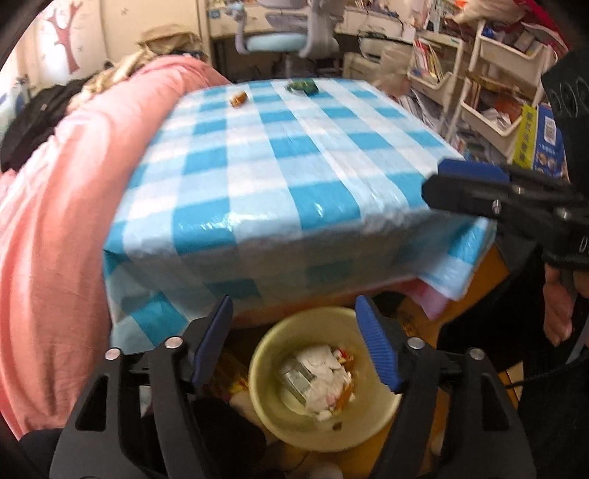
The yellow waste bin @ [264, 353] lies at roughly 29.0 cm from the camera.
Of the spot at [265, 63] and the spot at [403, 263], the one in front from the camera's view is the spot at [403, 263].
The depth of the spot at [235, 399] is 36.5 cm.
